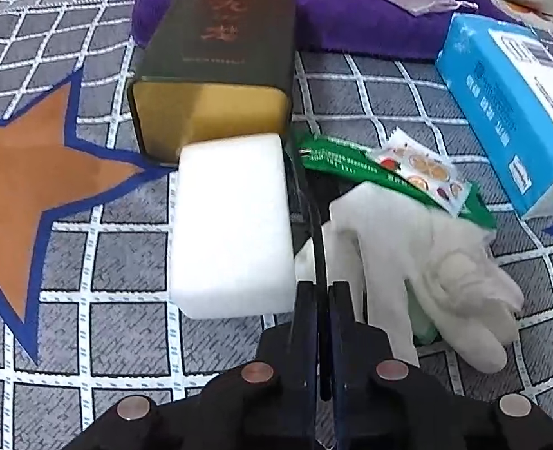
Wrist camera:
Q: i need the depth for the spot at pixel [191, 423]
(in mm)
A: 65 mm
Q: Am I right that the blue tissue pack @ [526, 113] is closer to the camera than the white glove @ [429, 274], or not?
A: No
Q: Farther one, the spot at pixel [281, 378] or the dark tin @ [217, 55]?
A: The dark tin @ [217, 55]
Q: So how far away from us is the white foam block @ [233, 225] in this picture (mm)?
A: 164 mm
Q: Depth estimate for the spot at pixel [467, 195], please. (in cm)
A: 21.4 cm
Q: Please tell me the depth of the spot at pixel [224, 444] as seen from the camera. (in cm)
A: 6.1 cm
